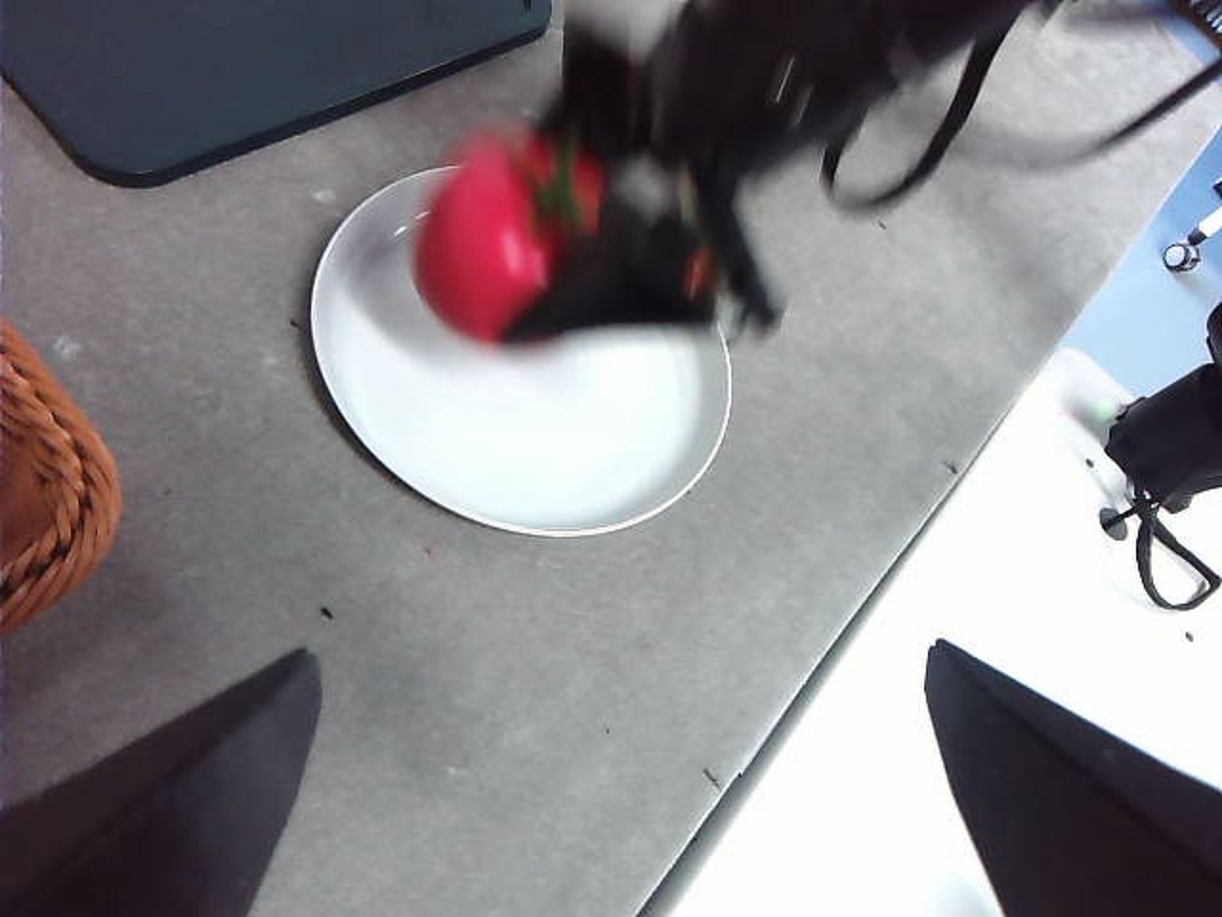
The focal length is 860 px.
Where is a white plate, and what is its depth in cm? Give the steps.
Pixel: (575, 434)
Edges: (321, 264), (689, 486)
Apparent span = √((689 − 321)² + (486 − 264)²) = 430 px
Physical span ≈ 17.8 cm
Depth = focal length × physical span ÷ apparent span = 860 × 17.8 ÷ 430 = 35.6 cm
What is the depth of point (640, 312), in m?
0.306
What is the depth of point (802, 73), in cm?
25.8
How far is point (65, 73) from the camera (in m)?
0.361
